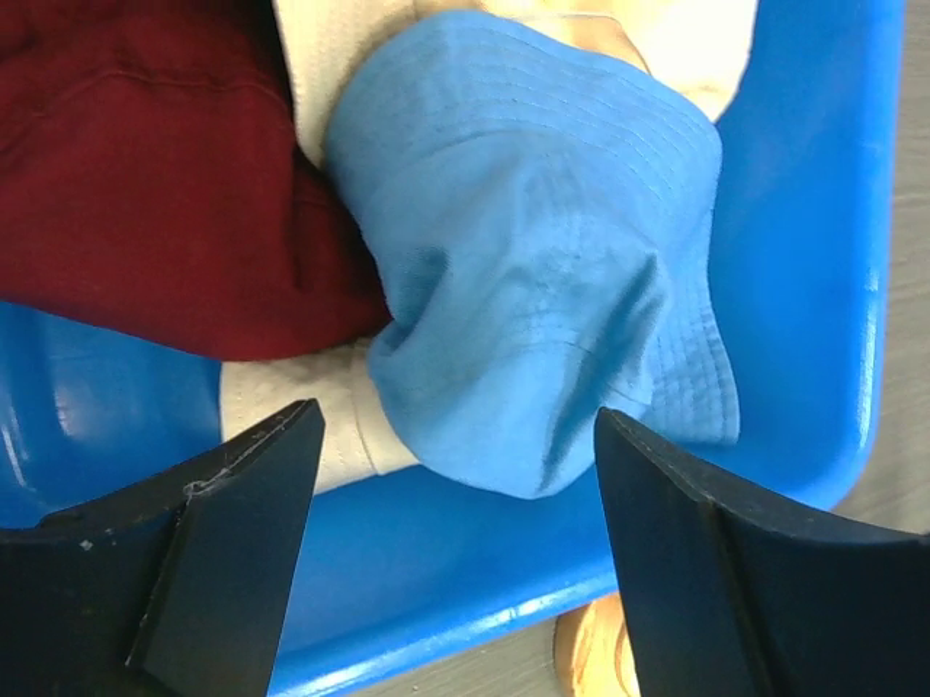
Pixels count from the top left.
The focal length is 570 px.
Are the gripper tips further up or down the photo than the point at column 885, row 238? down
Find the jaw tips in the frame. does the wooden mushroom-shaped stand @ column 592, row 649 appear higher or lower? lower
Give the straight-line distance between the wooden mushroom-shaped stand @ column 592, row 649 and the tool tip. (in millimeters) around 268mm
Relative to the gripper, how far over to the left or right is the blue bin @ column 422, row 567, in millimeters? left 13mm
